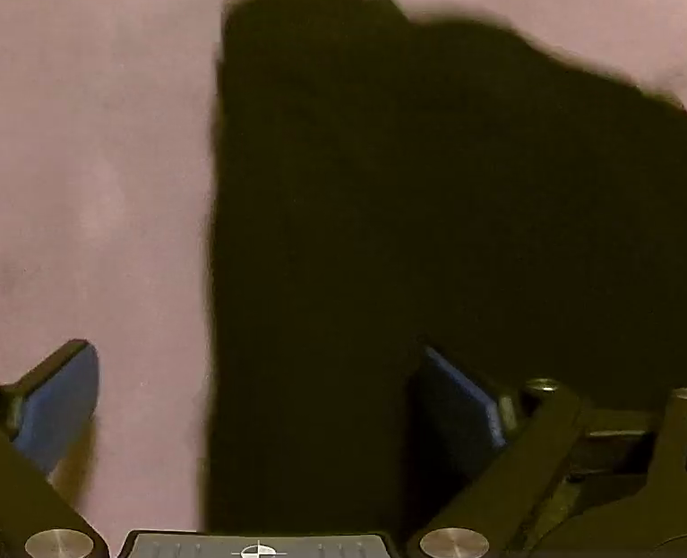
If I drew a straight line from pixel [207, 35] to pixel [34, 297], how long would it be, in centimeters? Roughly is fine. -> roughly 15 centimeters
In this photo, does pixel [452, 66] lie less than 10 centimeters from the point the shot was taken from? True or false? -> False.
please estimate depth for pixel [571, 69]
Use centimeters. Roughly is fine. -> I'd estimate 26 centimeters.
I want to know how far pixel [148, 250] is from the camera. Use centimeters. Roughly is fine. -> Around 21 centimeters.
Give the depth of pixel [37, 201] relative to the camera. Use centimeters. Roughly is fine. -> Somewhere near 22 centimeters.
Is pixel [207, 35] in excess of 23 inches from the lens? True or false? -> False.
